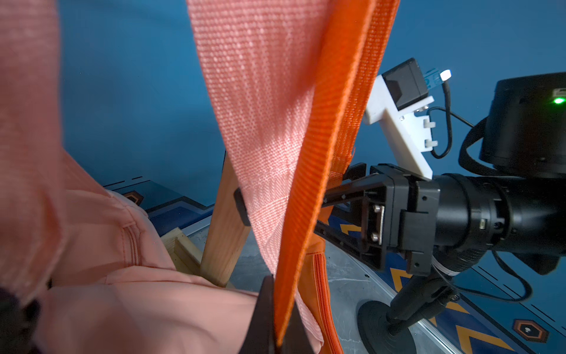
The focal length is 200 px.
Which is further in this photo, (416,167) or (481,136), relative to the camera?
(481,136)

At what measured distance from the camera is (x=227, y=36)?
0.203ft

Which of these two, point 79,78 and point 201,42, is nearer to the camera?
point 201,42

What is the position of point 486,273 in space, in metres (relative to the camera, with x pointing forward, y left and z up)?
(0.413, -0.437, -0.195)

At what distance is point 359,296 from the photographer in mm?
452

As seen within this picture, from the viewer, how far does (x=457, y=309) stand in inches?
18.20

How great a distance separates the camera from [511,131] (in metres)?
0.141

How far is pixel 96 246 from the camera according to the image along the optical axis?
20.4cm

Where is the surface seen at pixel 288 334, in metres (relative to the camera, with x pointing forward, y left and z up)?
(0.063, -0.004, -0.048)

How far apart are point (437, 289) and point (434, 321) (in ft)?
1.073

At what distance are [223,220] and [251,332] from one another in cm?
17.3

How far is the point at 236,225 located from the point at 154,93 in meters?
0.203

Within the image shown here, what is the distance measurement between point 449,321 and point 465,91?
1.627 ft

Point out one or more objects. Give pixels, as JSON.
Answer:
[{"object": "orange strap", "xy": [309, 184]}]

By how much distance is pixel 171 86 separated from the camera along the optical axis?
0.277 m

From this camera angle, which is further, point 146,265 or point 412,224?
point 146,265

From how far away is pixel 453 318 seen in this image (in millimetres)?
472

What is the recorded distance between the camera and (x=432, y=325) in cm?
49.2
